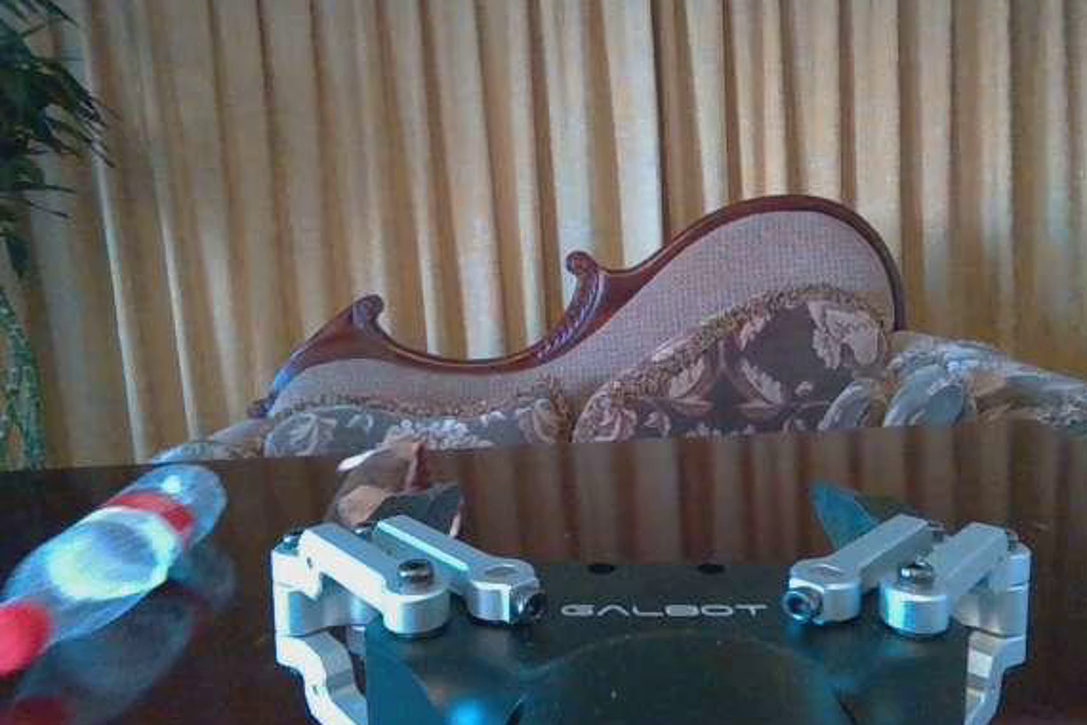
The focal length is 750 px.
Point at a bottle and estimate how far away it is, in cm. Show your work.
Position in the image: (90, 573)
Opposite edges: (74, 525), (130, 607)
Span in the image = √((130 − 74)² + (607 − 525)²) = 99 px
Physical span ≈ 6.0 cm
Distance from the camera = focal length × physical span ÷ span in the image = 750 × 6.0 ÷ 99 = 45.5 cm
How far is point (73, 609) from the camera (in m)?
0.41
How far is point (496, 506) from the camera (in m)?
0.59
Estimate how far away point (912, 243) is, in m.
2.45
